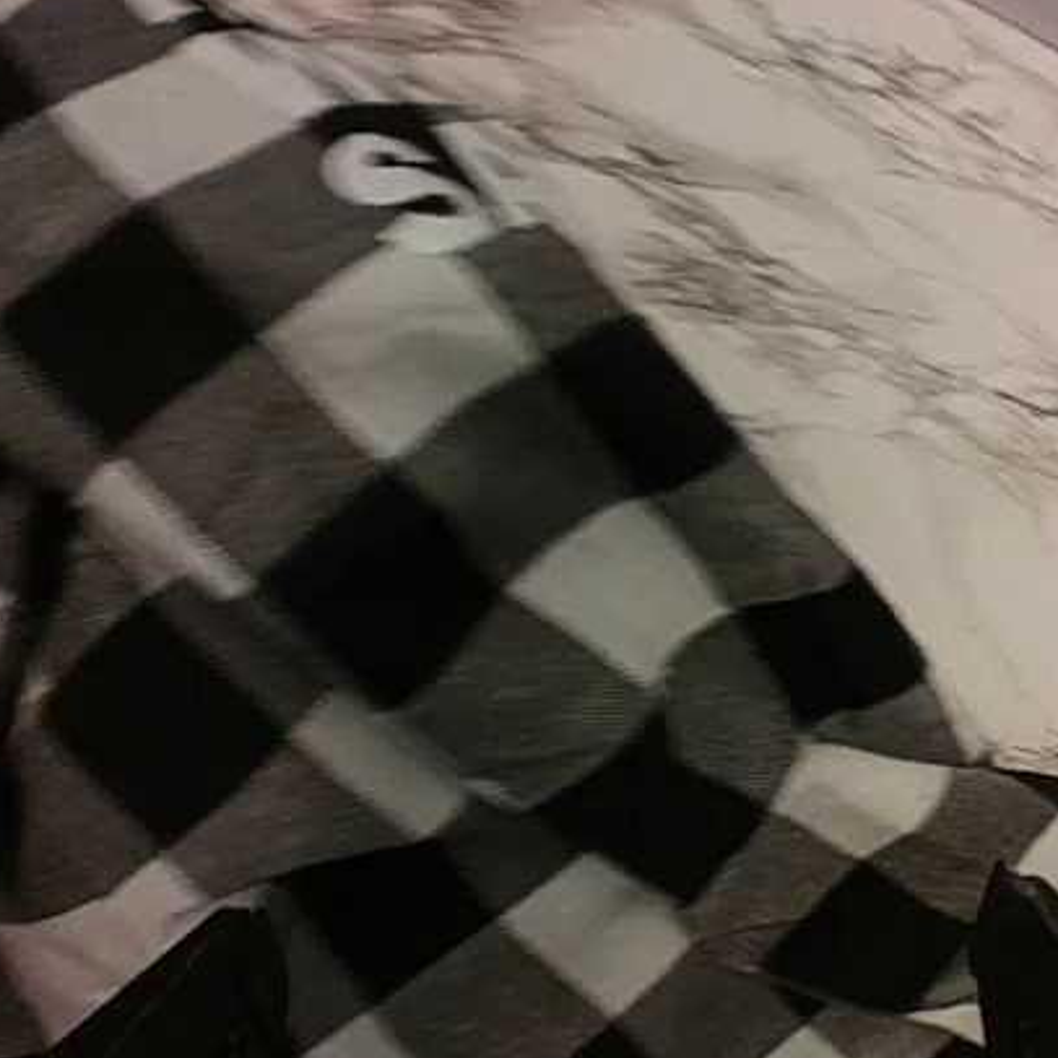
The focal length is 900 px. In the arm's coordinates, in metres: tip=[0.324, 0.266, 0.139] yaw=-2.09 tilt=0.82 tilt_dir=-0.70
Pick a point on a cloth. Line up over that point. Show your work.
Cloth: at (279, 544)
Spot straight below the gripper: (517, 897)
Error right in the picture: about -0.051 m
Error up in the picture: about 0.065 m
Picture right, in the arm's axes = (cos(yaw), sin(yaw)) = (cos(-2.09), sin(-2.09)) = (-0.496, -0.868)
Picture up, in the arm's axes = (-sin(yaw), cos(yaw)) = (0.868, -0.496)
Move = error right * picture right + error up * picture up = -0.051 * (-0.496, -0.868) + 0.065 * (0.868, -0.496) = (0.082, 0.012) m
New position = tip + move = (0.324, 0.266) + (0.082, 0.012) = (0.406, 0.278) m
Length of the move = sqrt(0.082^2 + 0.012^2) = 0.083 m
Lined up before the move (within 0.02 m)? 0.083 >= 0.02, so no
